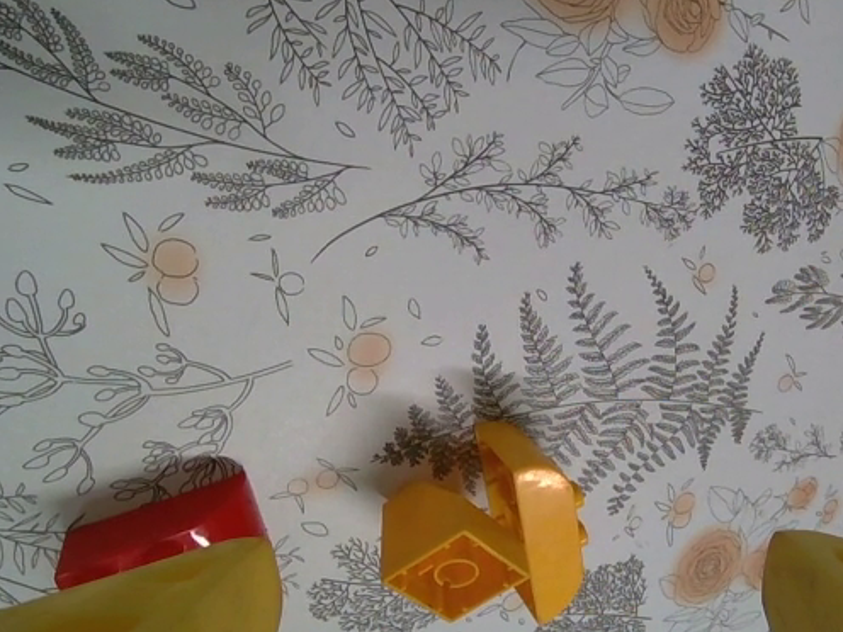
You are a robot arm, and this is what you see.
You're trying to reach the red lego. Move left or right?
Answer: left
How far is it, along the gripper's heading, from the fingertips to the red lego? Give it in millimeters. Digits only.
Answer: 64
